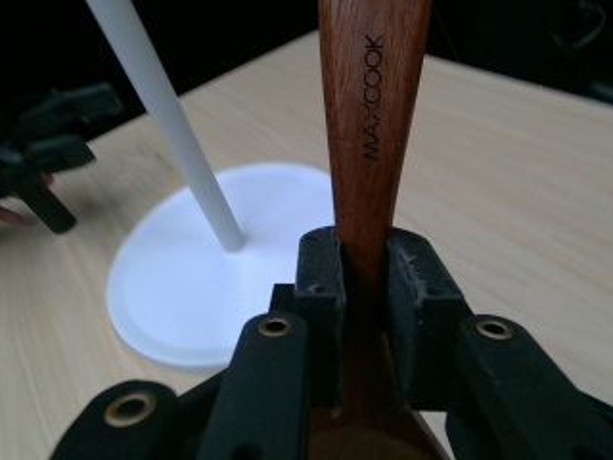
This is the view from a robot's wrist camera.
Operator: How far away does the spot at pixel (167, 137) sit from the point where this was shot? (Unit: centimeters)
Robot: 25.3 cm or so.
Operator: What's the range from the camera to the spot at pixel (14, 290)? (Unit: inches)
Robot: About 14.6 in.
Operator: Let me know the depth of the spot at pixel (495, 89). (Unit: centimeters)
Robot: Close to 42.3 cm.
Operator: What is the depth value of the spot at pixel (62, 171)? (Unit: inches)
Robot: Maybe 12.4 in.
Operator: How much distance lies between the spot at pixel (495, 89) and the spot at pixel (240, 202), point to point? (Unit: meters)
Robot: I get 0.285 m.
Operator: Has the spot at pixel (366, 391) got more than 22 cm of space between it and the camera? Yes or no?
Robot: No.
